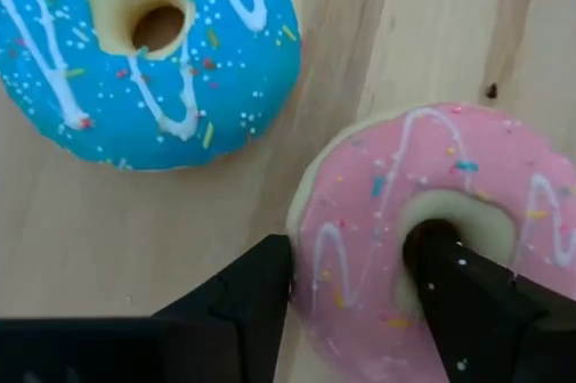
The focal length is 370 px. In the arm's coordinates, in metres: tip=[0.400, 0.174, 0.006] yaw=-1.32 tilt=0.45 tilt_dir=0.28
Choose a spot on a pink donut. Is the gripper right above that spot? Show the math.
Pink donut: at (451, 223)
Where the gripper would land: (353, 241)
Offset right in the picture ≈ 0.025 m
Offset up in the picture ≈ 0.006 m
Picture right, in the arm's axes = (cos(yaw), sin(yaw)) = (cos(-1.32), sin(-1.32)) = (0.248, -0.969)
Picture up, in the arm's axes = (-sin(yaw), cos(yaw)) = (0.969, 0.248)
Move = offset right × picture right + offset up × picture up = 0.025 × (0.248, -0.969) + 0.006 × (0.969, 0.248) = (0.012, -0.023) m
Target = tip + move = (0.400, 0.174) + (0.012, -0.023) = (0.412, 0.151) m
Distance to move = √(0.012² + (-0.023)²) = 0.026 m
Lined up (within 0.02 m)? 0.026 ≥ 0.02, so no
